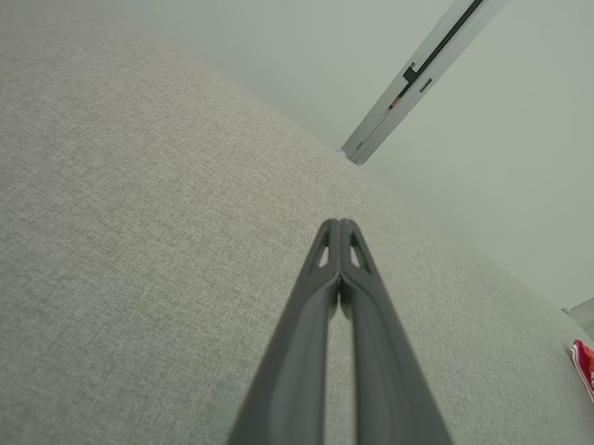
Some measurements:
Query: The point at (481, 257) vs the point at (571, 252): is the first one farther from the camera? True or false?
Result: False
Query: What distance separates the point at (557, 199) from the camera? Use cm. Round it.
Result: 74
Query: I want to know how far the point at (102, 164) is from the camera. Use cm. Round it.
Result: 21
Query: Give me the depth of the point at (381, 58). Use cm. Round it.
Result: 63
Query: Next, the distance between the point at (102, 164) and the point at (481, 257). Use cm. Round it.
Result: 52
Query: Distance of the point at (41, 36) from the lens? Use cm. Round it.
Result: 27
Query: Give me the range from the camera to the point at (153, 300). Use cm. Round it.
Result: 17
